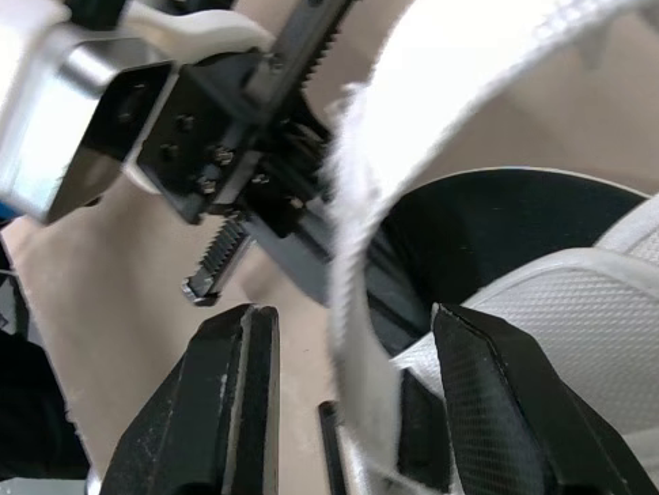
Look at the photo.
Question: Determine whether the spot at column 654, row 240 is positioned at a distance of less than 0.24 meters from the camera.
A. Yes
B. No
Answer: A

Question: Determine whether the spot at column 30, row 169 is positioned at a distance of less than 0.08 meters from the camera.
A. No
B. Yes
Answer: A

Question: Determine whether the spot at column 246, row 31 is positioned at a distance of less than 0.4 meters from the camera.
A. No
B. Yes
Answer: B

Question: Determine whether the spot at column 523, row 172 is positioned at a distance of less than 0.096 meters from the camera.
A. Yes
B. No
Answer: B

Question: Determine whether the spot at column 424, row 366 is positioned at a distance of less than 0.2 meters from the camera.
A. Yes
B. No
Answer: A

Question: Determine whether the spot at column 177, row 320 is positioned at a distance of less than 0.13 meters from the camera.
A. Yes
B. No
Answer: B

